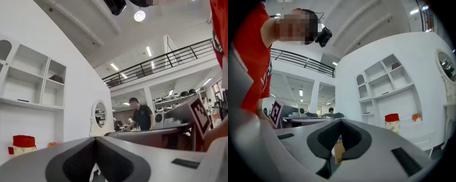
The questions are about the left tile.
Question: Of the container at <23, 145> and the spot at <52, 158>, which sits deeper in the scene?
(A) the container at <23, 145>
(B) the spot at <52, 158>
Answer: (A)

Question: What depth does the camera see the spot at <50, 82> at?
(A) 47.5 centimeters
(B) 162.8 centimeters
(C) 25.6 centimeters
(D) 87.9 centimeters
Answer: (D)

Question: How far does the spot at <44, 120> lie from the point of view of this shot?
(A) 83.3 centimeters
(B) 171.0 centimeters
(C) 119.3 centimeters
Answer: (A)

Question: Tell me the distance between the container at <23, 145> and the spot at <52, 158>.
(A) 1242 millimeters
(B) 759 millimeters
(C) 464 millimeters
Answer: (B)

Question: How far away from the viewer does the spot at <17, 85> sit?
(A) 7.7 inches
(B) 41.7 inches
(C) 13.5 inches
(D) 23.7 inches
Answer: (D)

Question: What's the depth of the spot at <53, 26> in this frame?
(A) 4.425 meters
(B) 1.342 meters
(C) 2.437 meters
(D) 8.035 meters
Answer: (B)

